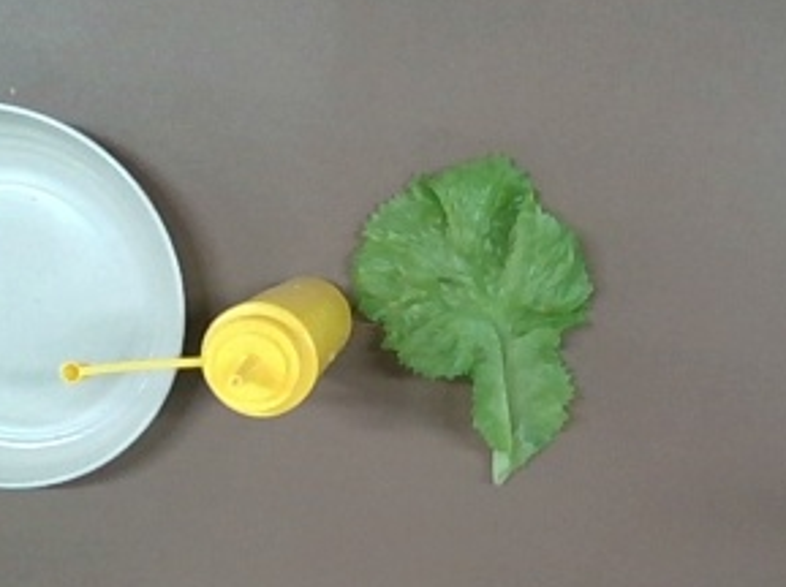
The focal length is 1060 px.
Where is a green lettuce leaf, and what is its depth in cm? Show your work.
Pixel: (471, 278)
Endpoints: (402, 192), (570, 402)
Size in pixels = √((570 − 402)² + (402 − 192)²) = 269 px
Real size ≈ 14.2 cm
Depth = focal length × real size / size in pixels = 1060 × 14.2 / 269 = 56.0 cm
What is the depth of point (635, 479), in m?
0.59
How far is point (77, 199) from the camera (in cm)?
54.4
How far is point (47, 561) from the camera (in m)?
0.60
